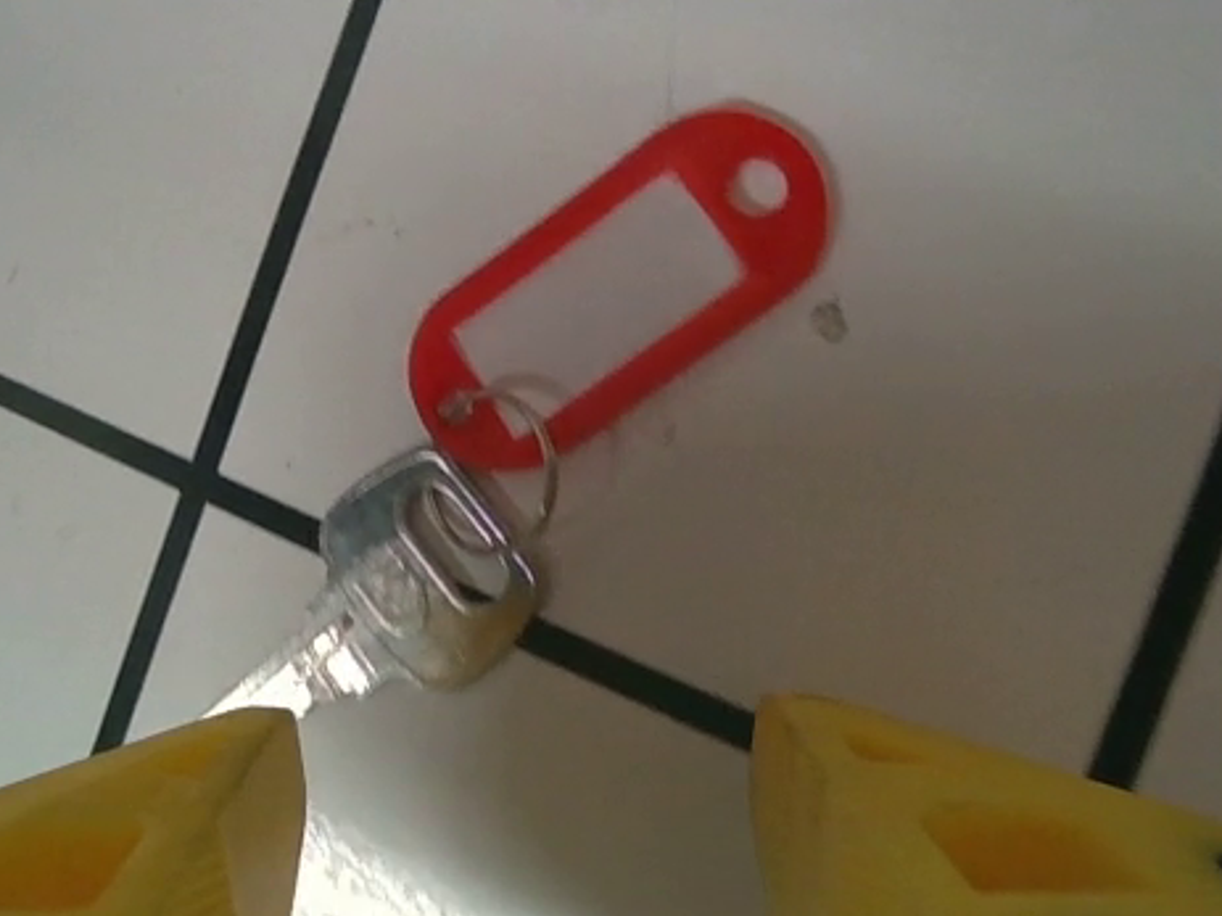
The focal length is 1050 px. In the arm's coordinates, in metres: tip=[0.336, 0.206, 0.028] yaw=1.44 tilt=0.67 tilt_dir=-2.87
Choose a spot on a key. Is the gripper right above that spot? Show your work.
Key: at (418, 587)
Going straight down, the gripper lands at: (573, 721)
Offset right in the image ~ -0.017 m
Offset up in the image ~ 0.014 m
Image right, in the arm's axes = (cos(yaw), sin(yaw)) = (cos(1.44), sin(1.44)) = (0.130, 0.991)
Image up, in the arm's axes = (-sin(yaw), cos(yaw)) = (-0.991, 0.130)
Move = offset right * image right + offset up * image up = -0.017 * (0.130, 0.991) + 0.014 * (-0.991, 0.130) = (-0.016, -0.015) m
New position = tip + move = (0.336, 0.206) + (-0.016, -0.015) = (0.320, 0.191) m
Length of the move = sqrt((-0.016)**2 + (-0.015)**2) = 0.022 m
Lined up (within 0.02 m)? 0.022 >= 0.02, so no
